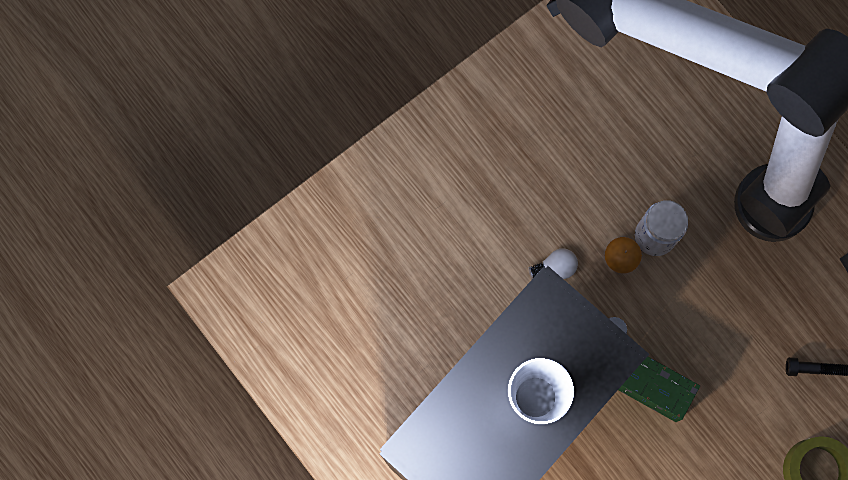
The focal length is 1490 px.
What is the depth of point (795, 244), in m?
2.524
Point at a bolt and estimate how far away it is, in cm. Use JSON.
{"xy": [814, 368], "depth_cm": 245.9}
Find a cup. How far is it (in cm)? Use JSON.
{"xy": [540, 391], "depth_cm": 195.4}
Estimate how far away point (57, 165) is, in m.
3.367
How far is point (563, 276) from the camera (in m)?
2.478
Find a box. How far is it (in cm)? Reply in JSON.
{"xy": [661, 389], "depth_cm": 240.9}
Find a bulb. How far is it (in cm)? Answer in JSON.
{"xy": [557, 262], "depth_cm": 247.0}
